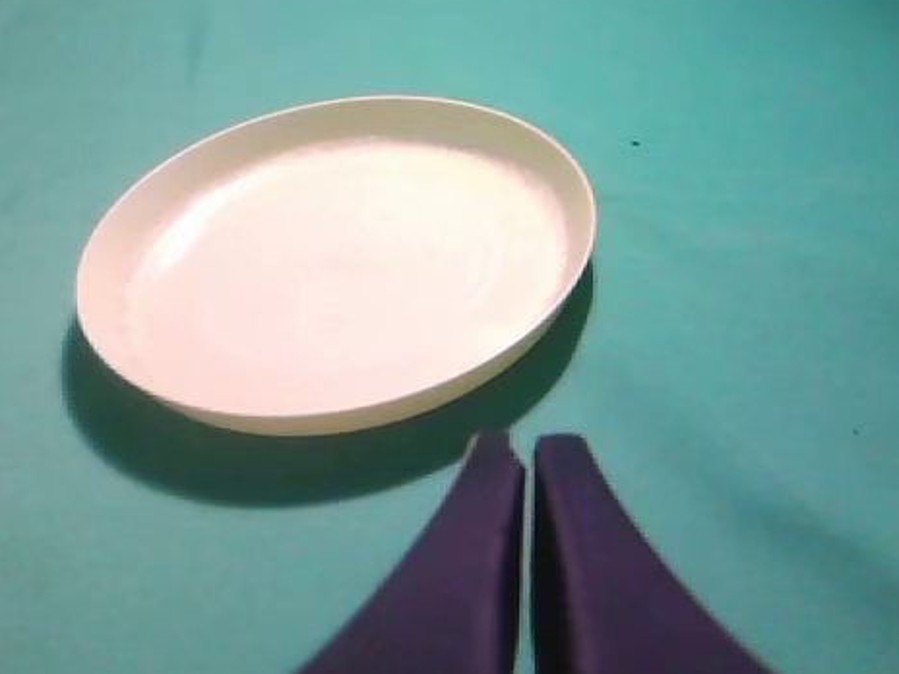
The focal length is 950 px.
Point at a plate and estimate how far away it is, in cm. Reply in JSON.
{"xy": [336, 254], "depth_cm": 35.3}
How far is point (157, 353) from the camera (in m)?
0.32
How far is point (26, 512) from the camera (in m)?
0.28
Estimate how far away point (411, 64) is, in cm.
45.3
